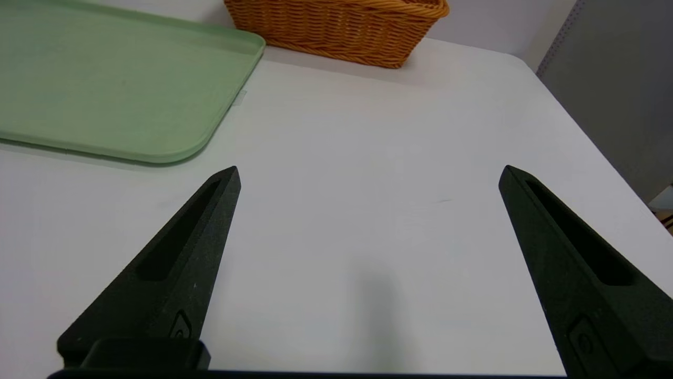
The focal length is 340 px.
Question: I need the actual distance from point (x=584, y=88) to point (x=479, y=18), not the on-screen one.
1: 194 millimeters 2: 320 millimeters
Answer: 2

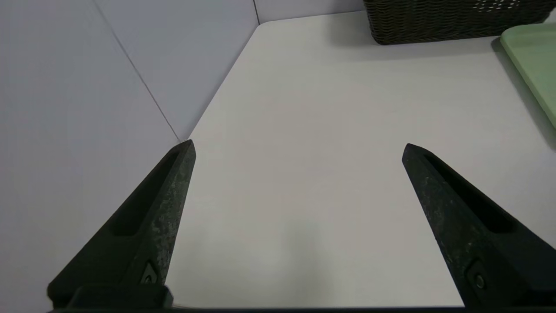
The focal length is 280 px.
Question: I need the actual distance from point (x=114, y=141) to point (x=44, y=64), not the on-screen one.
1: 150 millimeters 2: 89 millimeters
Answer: 2

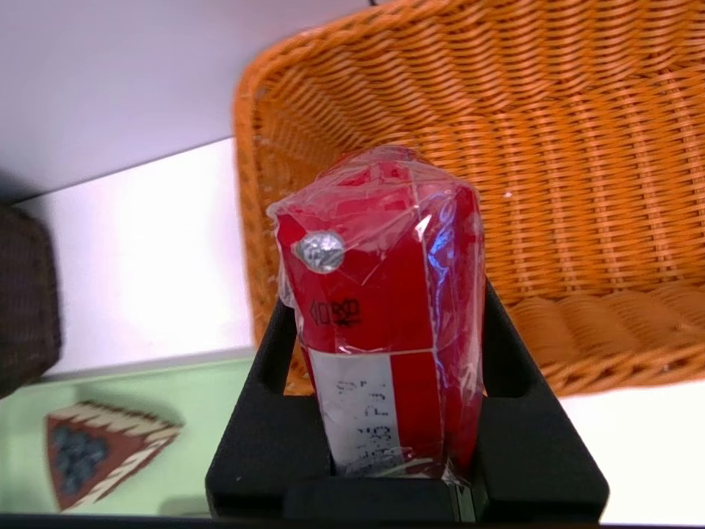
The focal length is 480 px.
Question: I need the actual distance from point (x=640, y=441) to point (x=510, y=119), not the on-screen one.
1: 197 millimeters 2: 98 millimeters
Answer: 1

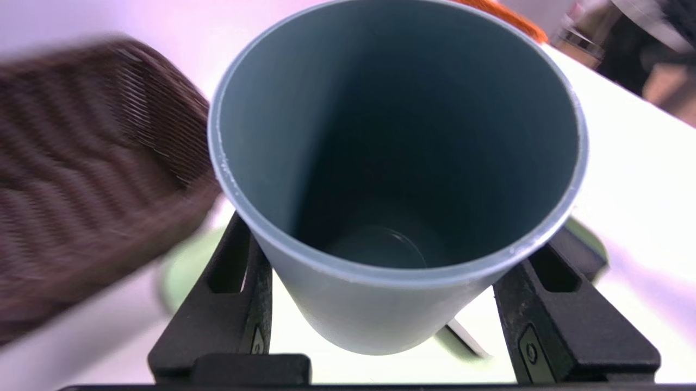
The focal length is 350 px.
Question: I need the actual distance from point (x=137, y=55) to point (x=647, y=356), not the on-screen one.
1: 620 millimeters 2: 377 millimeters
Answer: 2

